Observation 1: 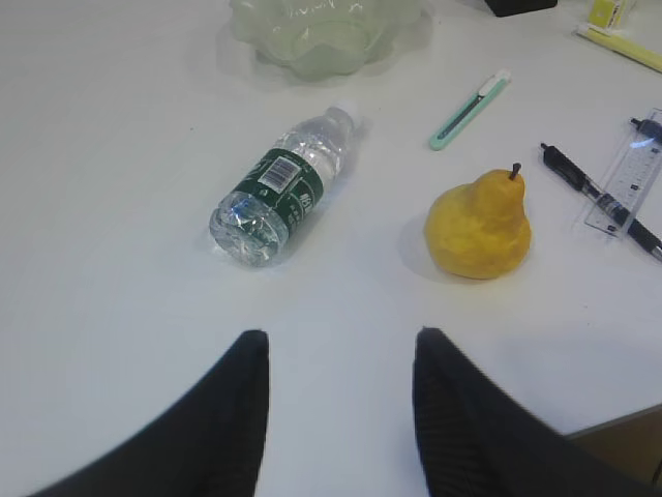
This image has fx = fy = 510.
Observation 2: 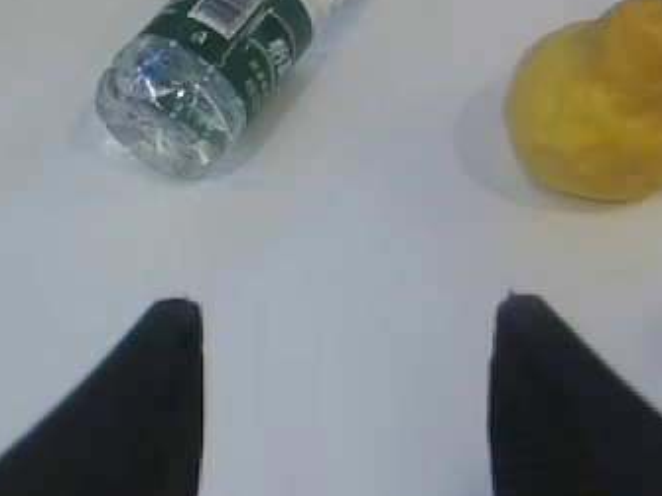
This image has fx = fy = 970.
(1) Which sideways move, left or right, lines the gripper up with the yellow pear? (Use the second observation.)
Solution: right
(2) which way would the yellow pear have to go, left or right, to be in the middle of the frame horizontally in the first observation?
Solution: left
